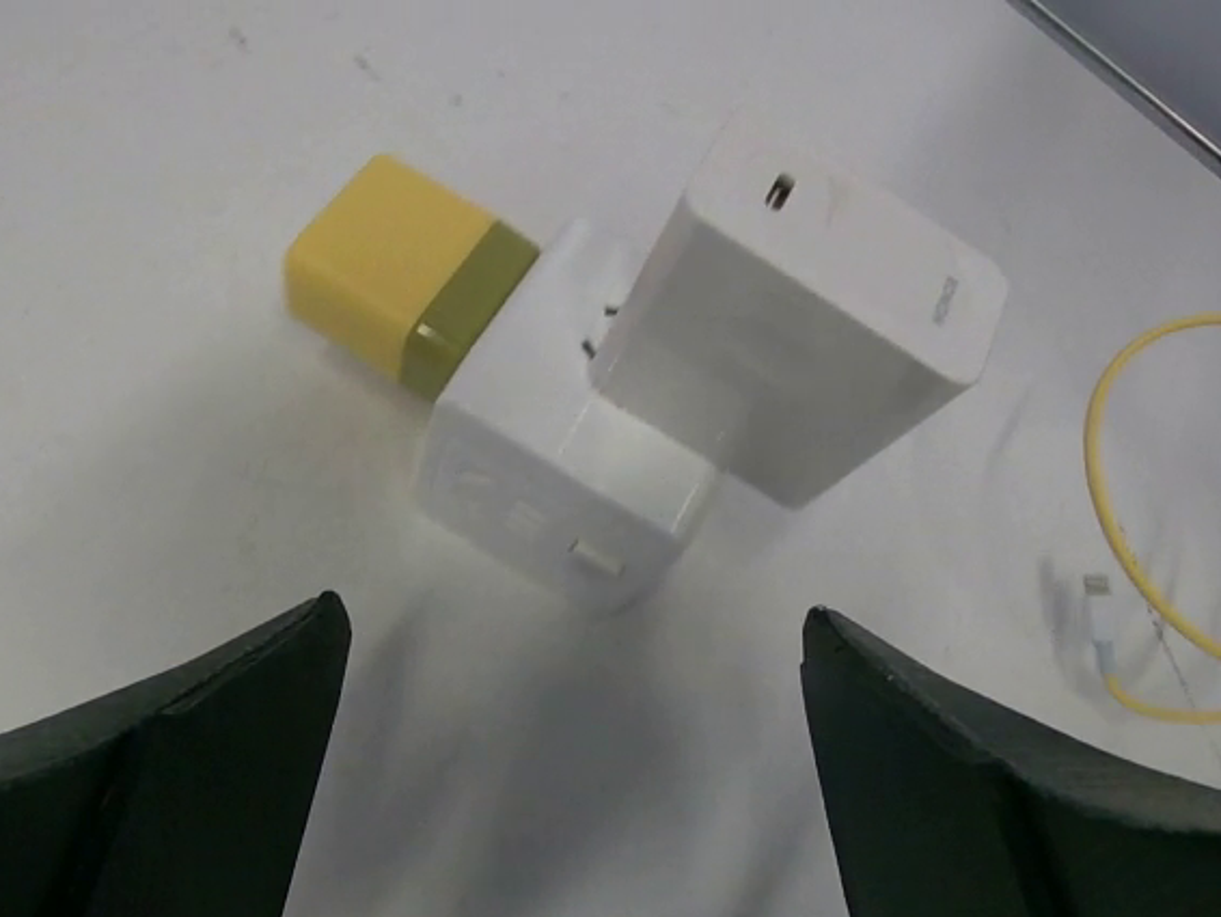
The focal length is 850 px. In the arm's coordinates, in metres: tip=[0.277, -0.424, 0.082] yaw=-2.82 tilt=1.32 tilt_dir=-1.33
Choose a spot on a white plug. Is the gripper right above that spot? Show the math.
White plug: at (803, 318)
Going straight down, the gripper lands at: (502, 700)
Offset right in the picture: about 0.024 m
Offset up in the picture: about 0.038 m
Picture right, in the arm's axes = (cos(yaw), sin(yaw)) = (cos(-2.82), sin(-2.82)) = (-0.949, -0.316)
Picture up, in the arm's axes = (-sin(yaw), cos(yaw)) = (0.316, -0.949)
Move = offset right * picture right + offset up * picture up = 0.024 * (-0.949, -0.316) + 0.038 * (0.316, -0.949) = (-0.011, -0.044) m
Target = tip + move = (0.277, -0.424) + (-0.011, -0.044) = (0.266, -0.468) m
Distance to move = sqrt((-0.011)^2 + (-0.044)^2) = 0.045 m
Lined up (within 0.02 m)? 0.045 >= 0.02, so no
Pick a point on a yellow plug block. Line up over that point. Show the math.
Yellow plug block: at (404, 268)
Going straight down, the gripper lands at: (502, 700)
Offset right in the picture: about -0.037 m
Offset up in the picture: about 0.080 m
Picture right, in the arm's axes = (cos(yaw), sin(yaw)) = (cos(-2.82), sin(-2.82)) = (-0.949, -0.316)
Picture up, in the arm's axes = (-sin(yaw), cos(yaw)) = (0.316, -0.949)
Move = offset right * picture right + offset up * picture up = -0.037 * (-0.949, -0.316) + 0.080 * (0.316, -0.949) = (0.060, -0.064) m
Target = tip + move = (0.277, -0.424) + (0.060, -0.064) = (0.337, -0.488) m
Distance to move = sqrt(0.060^2 + (-0.064)^2) = 0.088 m
Lined up already (within 0.02 m)? 0.088 >= 0.02, so no
